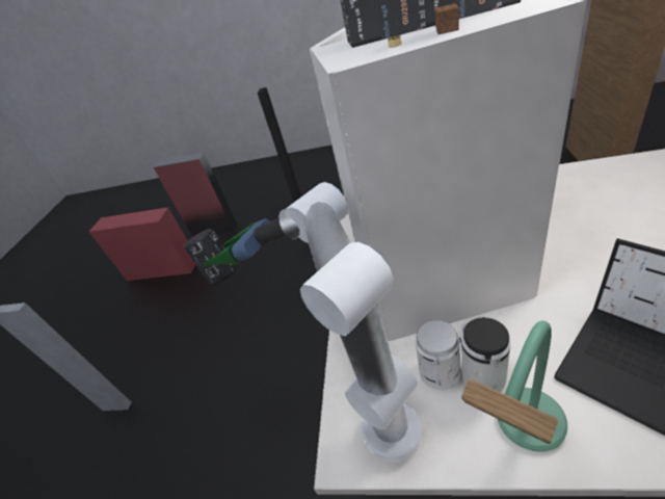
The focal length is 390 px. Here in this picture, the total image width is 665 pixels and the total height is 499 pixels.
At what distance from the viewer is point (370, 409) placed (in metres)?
0.62

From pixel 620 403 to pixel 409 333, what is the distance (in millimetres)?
416

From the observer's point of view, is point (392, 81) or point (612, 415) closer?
point (392, 81)

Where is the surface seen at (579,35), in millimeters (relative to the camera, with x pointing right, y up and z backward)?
(369, 320, -581)

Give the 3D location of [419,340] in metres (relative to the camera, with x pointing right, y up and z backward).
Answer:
(0.171, -0.179, -0.764)

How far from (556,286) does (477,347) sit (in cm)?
38.7

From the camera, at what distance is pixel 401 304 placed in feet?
2.83

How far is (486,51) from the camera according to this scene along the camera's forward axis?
567mm

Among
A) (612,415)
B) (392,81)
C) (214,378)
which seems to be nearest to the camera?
(392,81)

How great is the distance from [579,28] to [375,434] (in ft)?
2.48

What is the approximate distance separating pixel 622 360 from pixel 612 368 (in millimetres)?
30

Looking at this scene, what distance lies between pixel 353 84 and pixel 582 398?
2.340 feet

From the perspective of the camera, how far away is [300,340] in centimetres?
202.0

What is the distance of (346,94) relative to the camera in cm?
56.6

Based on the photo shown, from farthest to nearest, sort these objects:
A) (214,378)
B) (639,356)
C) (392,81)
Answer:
1. (214,378)
2. (639,356)
3. (392,81)

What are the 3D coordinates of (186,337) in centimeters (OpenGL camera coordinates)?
(-83.3, -50.1, -221.7)

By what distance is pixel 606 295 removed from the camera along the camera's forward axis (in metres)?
0.83

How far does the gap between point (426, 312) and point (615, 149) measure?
2.08m

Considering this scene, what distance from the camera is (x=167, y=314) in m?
2.40

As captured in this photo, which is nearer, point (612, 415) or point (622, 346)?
point (612, 415)

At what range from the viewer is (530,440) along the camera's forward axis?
2.274ft

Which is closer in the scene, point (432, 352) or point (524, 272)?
point (432, 352)

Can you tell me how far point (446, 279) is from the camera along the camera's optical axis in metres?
0.84
